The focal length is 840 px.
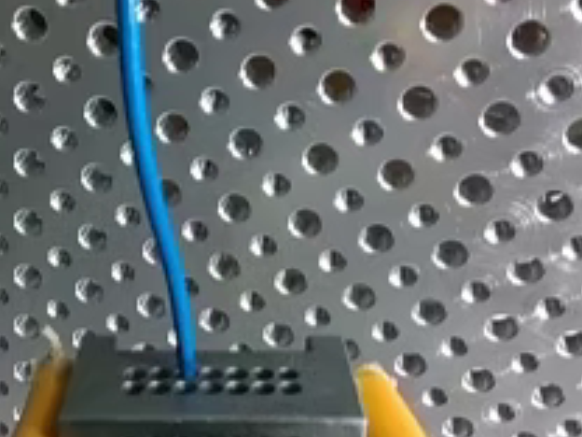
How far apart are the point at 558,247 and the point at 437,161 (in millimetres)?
41

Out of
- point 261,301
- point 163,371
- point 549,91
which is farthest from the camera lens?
point 261,301

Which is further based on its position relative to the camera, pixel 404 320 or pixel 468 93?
pixel 404 320

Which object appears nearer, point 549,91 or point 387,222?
point 549,91

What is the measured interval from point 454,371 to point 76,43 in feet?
0.470

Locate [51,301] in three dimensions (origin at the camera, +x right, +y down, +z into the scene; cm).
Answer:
(-7.6, 2.6, 26.0)

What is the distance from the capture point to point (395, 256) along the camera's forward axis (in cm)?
23.8

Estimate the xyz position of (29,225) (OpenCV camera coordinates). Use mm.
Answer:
(-79, 2, 250)

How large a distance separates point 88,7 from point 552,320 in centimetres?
15.1

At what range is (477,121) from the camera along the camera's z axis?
21.7cm

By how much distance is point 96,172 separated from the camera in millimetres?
237

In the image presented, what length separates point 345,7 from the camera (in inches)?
8.21

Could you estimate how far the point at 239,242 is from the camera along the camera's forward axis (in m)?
0.241

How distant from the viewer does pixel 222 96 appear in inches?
8.81

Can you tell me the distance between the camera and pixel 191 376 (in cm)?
11.6

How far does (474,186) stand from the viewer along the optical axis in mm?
227

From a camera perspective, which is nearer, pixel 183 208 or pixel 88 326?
pixel 183 208

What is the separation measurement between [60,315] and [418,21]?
5.56 inches

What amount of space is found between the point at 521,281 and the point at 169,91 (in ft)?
0.357

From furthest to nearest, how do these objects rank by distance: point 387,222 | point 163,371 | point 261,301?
point 261,301, point 387,222, point 163,371

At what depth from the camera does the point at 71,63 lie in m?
0.222

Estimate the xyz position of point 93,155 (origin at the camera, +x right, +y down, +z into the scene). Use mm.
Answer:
(-55, -18, 232)

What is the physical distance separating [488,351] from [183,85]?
0.117 metres
